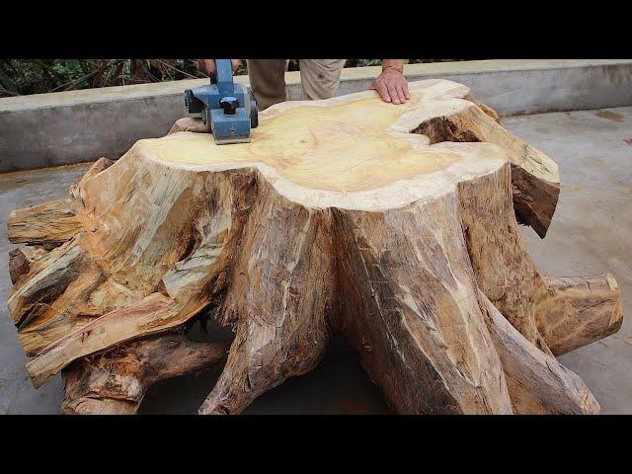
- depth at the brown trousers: 2.57 m.
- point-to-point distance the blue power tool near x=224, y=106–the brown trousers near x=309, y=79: 0.88 m.
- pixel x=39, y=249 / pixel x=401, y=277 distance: 0.83 m.
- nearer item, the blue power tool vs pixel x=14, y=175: The blue power tool.
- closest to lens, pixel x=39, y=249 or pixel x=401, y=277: Pixel x=401, y=277.
